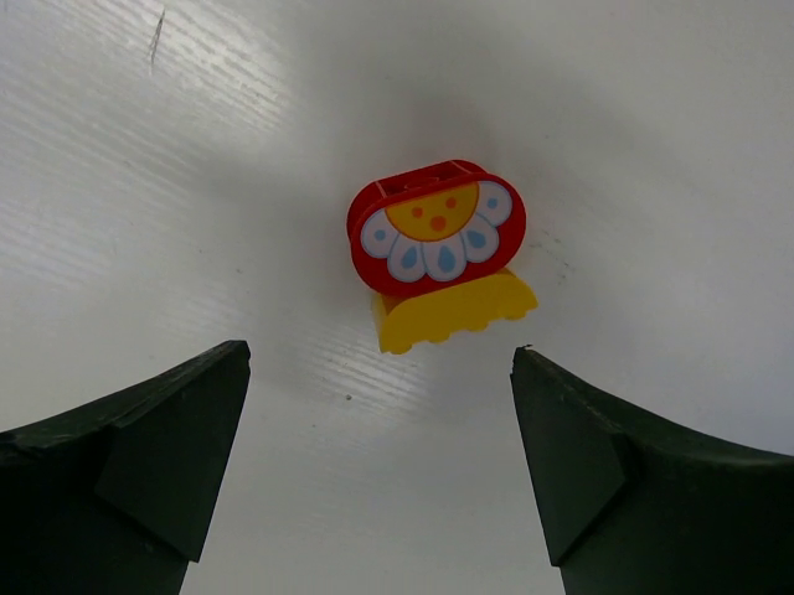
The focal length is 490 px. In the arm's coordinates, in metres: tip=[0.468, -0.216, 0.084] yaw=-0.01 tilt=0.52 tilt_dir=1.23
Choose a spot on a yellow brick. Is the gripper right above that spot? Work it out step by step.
Yellow brick: pixel (454, 310)
Where the gripper would land: (355, 284)
Error right in the image: about 0.033 m
Error up in the image: about -0.001 m
Image right, in the arm's axes = (cos(yaw), sin(yaw)) = (cos(-0.01), sin(-0.01)) = (1.000, -0.010)
Image up, in the arm's axes = (-sin(yaw), cos(yaw)) = (0.010, 1.000)
Move = error right * image right + error up * image up = 0.033 * (1.000, -0.010) + (-0.001) * (0.010, 1.000) = (0.033, -0.001) m
New position = tip + move = (0.468, -0.216) + (0.033, -0.001) = (0.501, -0.217) m
Distance to move = sqrt(0.033^2 + (-0.001)^2) = 0.033 m
Lined up (within 0.02 m)? 0.033 >= 0.02, so no
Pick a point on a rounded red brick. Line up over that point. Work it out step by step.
Rounded red brick: pixel (436, 234)
Where the gripper would land: (355, 284)
Error right in the image: about 0.025 m
Error up in the image: about 0.029 m
Image right, in the arm's axes = (cos(yaw), sin(yaw)) = (cos(-0.01), sin(-0.01)) = (1.000, -0.010)
Image up, in the arm's axes = (-sin(yaw), cos(yaw)) = (0.010, 1.000)
Move = error right * image right + error up * image up = 0.025 * (1.000, -0.010) + 0.029 * (0.010, 1.000) = (0.025, 0.029) m
New position = tip + move = (0.468, -0.216) + (0.025, 0.029) = (0.493, -0.187) m
Distance to move = sqrt(0.025^2 + 0.029^2) = 0.038 m
Already lined up (within 0.02 m)? 0.038 >= 0.02, so no
